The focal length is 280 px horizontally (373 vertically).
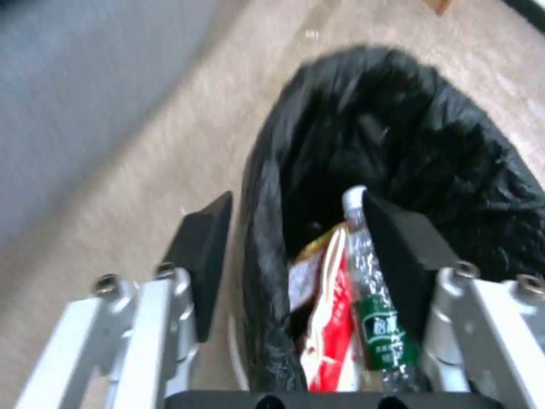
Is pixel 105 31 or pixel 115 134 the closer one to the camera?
pixel 105 31

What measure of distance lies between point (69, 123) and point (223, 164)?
0.214 m

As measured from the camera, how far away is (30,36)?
251 millimetres

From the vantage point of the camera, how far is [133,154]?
432mm

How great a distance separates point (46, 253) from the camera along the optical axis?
1.173 feet

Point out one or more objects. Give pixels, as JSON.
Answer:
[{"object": "garbage", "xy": [355, 307]}]

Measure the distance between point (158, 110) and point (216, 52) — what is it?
156mm

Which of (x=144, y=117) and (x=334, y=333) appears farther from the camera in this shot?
(x=144, y=117)

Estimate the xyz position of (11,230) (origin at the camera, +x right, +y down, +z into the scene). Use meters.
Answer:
(-0.309, 0.020, 0.323)

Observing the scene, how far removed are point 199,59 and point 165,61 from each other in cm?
11.1

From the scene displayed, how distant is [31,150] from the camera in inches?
11.36

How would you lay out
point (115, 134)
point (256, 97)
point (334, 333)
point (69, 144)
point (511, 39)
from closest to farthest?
point (334, 333), point (69, 144), point (115, 134), point (256, 97), point (511, 39)

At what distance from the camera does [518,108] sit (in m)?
0.777

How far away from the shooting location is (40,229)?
0.364 metres

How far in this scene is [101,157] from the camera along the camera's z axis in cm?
39.8

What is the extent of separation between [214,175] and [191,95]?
130 mm

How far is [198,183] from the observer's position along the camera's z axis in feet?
1.459

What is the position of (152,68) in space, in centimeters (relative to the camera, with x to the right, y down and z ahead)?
(-17.9, -15.4, 40.5)
